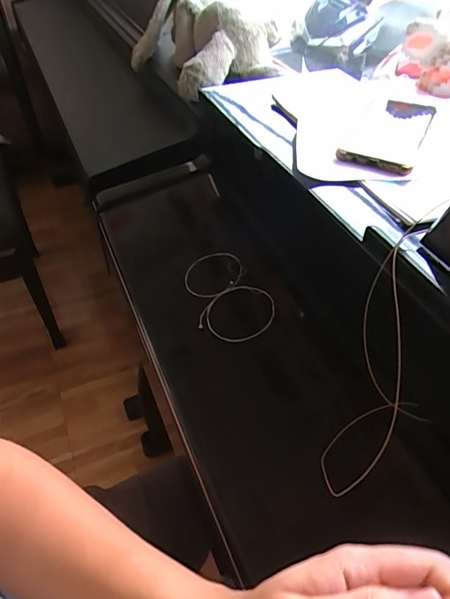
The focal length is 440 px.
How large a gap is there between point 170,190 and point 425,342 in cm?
40.0

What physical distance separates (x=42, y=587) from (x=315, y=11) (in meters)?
2.225

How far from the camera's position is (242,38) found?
699 millimetres

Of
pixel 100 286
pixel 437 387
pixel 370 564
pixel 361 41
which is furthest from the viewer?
pixel 361 41

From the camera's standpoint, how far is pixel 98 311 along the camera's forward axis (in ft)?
4.870

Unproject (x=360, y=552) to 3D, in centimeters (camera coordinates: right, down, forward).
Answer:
(6.0, 11.3, 19.5)

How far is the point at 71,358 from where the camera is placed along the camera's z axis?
138.5cm

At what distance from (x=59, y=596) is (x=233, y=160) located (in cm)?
56.1

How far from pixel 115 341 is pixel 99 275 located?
28.2 centimetres

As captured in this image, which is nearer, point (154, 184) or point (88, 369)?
point (154, 184)

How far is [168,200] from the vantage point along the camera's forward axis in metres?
0.657

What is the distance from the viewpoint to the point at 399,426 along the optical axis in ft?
1.597

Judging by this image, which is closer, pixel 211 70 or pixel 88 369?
pixel 211 70

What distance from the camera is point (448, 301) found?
1.402 feet

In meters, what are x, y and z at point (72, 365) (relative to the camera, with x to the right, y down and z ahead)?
(-0.474, 0.207, 1.369)

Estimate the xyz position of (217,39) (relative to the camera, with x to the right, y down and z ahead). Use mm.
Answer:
(-11, -391, 660)

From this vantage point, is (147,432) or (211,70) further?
(147,432)

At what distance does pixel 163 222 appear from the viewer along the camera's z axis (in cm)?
68.3

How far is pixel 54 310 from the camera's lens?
1.528 meters

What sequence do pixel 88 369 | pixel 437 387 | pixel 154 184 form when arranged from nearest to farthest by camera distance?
pixel 437 387, pixel 154 184, pixel 88 369

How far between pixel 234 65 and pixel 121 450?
99.7 centimetres

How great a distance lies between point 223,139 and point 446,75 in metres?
0.306

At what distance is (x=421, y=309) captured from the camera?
443mm
